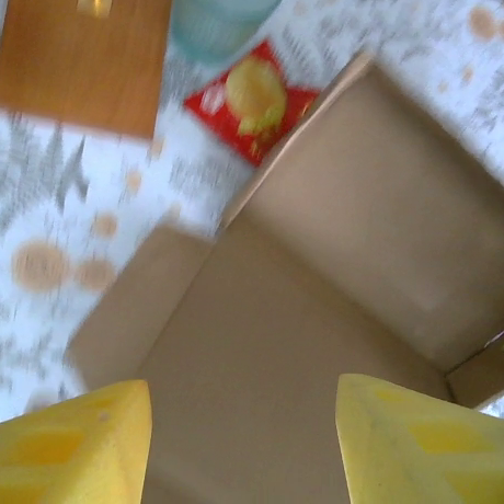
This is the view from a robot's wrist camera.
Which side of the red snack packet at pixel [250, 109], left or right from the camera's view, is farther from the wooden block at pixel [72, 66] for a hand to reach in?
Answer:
right
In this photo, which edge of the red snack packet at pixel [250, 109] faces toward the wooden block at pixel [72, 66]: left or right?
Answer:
left
